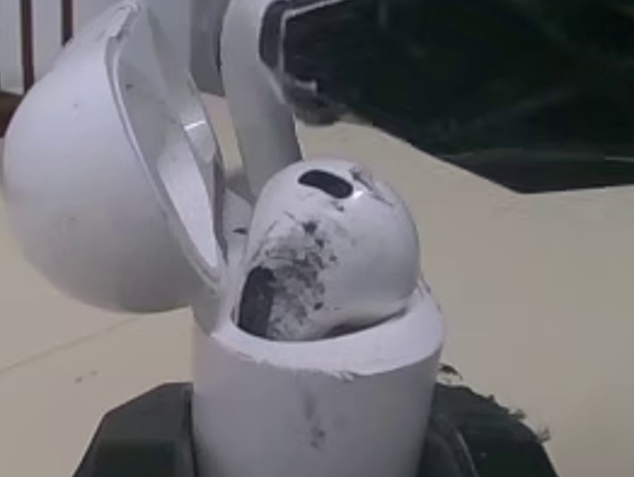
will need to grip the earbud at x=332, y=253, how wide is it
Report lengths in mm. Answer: 13 mm
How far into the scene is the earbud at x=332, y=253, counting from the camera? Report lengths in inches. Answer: 3 in
